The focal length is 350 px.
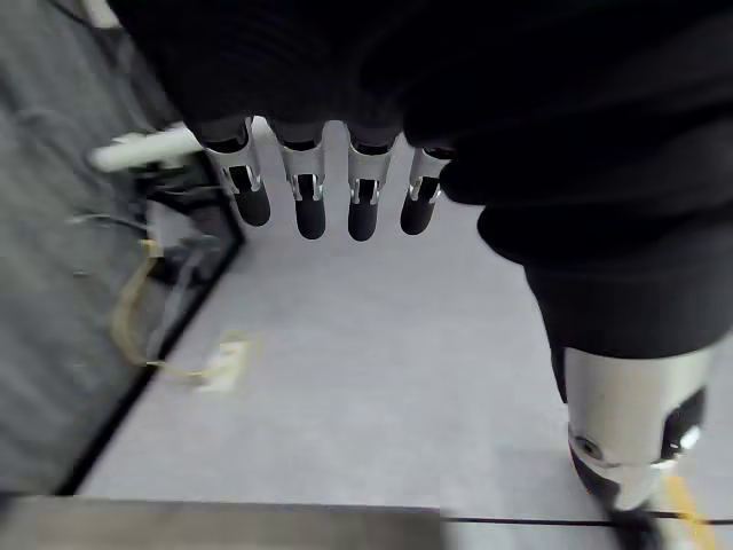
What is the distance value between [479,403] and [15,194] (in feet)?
2.966

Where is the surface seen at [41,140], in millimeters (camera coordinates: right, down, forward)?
(-622, -269, 638)

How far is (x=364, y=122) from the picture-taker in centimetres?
8.1

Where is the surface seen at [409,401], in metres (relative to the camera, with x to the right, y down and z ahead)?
(0.066, 0.233, 0.693)

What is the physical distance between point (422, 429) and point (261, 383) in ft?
1.325

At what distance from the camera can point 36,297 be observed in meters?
0.604

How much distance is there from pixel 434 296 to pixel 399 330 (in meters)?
0.155

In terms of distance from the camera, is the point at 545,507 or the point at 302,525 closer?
the point at 302,525

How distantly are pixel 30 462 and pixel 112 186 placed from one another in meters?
0.551

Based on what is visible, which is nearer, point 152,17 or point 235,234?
point 152,17

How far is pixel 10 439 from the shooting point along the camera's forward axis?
1.797 feet

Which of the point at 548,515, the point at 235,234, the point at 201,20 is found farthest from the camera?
the point at 235,234

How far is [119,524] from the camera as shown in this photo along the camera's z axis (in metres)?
0.109

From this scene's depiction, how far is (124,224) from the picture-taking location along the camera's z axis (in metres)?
0.783

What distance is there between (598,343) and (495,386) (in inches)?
26.05

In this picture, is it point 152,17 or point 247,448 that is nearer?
point 152,17

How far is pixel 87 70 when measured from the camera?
73.1cm

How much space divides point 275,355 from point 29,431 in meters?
0.458

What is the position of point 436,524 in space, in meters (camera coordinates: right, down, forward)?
(0.015, 0.059, 0.085)

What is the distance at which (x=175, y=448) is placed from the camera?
0.728 metres

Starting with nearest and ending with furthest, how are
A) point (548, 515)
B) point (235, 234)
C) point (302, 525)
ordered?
1. point (302, 525)
2. point (548, 515)
3. point (235, 234)

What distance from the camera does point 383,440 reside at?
0.638 meters

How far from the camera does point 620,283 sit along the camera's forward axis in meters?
0.060
